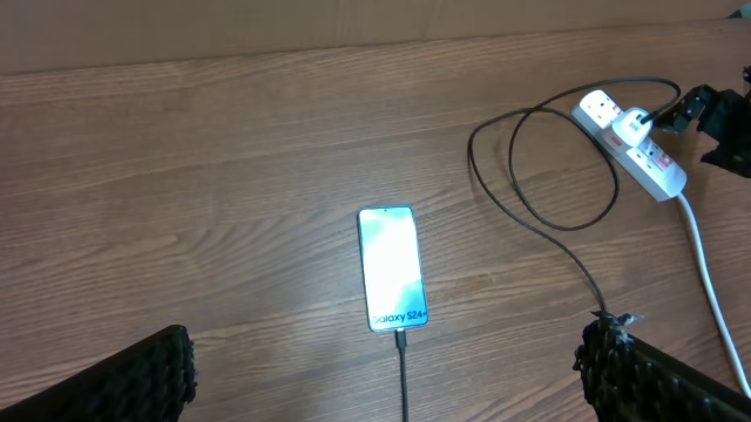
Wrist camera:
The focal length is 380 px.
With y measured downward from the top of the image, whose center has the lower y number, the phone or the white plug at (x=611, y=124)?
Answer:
the white plug
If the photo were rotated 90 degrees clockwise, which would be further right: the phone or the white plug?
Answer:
the white plug
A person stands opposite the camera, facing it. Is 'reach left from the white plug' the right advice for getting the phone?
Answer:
no
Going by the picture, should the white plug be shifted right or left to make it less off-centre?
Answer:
left
